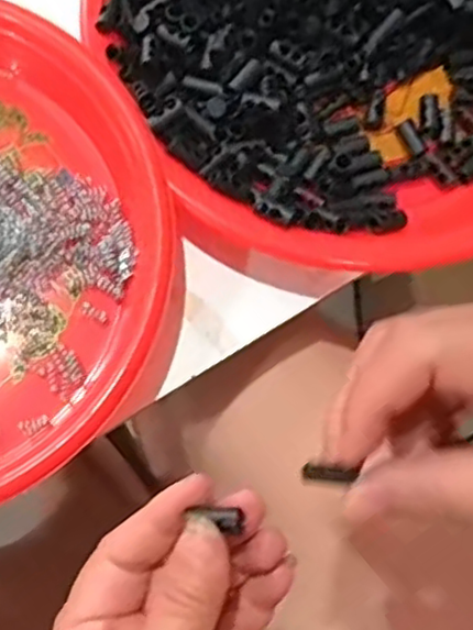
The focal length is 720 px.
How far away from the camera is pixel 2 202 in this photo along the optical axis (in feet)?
1.10

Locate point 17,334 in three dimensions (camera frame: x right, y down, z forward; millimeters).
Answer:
(-103, 9, 324)

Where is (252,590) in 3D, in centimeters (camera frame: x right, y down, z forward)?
(0.5, 9.5, 24.1)

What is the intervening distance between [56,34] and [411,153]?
0.18m

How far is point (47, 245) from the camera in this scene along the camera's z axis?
0.34 meters

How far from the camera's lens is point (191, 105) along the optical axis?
0.36 meters

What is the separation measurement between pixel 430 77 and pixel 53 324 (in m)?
0.23

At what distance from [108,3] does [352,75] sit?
0.401 feet

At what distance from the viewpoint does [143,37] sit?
0.36 m

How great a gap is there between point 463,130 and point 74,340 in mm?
221

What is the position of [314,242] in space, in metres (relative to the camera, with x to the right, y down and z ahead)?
(0.032, -0.031, 0.343)

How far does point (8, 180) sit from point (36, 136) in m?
0.03

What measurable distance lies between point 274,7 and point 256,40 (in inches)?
0.66

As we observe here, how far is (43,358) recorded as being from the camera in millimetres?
323

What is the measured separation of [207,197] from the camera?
34.4 centimetres

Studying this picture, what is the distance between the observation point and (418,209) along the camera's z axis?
370mm

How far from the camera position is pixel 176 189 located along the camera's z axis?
34.0 centimetres

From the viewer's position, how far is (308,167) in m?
0.37
